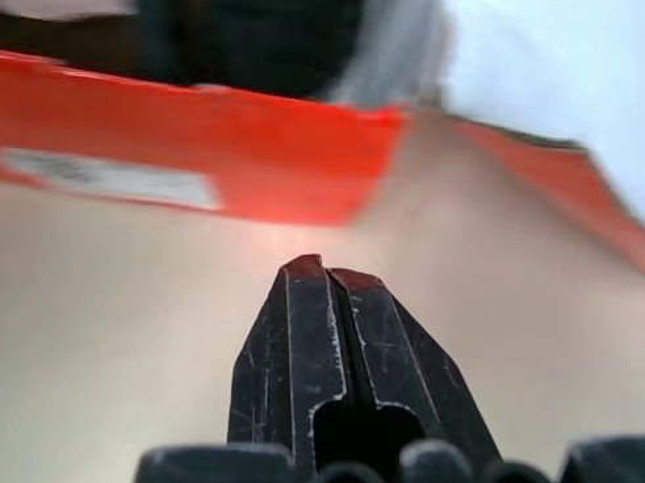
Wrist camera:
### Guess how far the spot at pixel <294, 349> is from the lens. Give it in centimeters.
That's 6.7 cm.

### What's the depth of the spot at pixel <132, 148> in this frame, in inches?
Roughly 5.1 in.

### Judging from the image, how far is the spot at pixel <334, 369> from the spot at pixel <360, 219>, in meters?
approx 0.104 m

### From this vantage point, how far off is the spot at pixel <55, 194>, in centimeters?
Somewhere near 15.6 cm.

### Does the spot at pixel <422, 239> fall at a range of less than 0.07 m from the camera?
no

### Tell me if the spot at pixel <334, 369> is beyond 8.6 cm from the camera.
no

